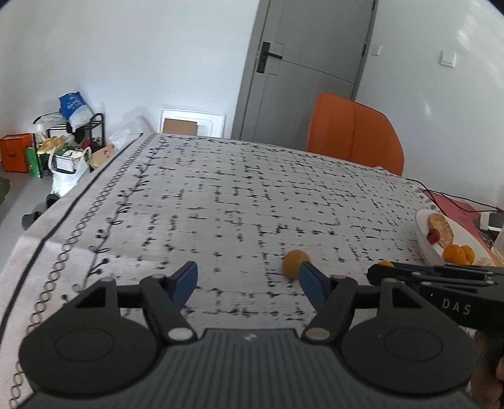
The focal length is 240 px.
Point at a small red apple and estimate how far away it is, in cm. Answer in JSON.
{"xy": [433, 236], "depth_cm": 28.7}
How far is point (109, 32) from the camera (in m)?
1.078
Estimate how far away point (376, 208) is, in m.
0.355
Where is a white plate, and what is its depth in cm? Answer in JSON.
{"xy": [431, 253], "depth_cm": 22.6}
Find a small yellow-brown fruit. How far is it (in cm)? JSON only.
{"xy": [294, 257], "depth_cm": 19.9}
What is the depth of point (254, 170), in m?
0.374
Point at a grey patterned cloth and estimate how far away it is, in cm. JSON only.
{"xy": [228, 206], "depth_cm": 27.1}
